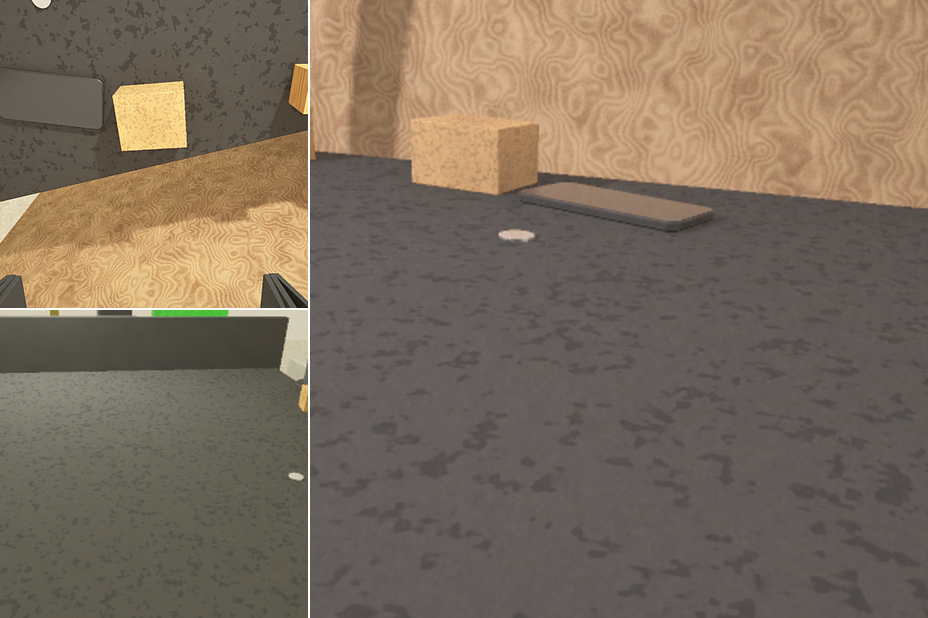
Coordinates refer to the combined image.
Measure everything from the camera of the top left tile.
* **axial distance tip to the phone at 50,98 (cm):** 32.0
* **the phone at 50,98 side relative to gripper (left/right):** left
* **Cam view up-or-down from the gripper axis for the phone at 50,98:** up
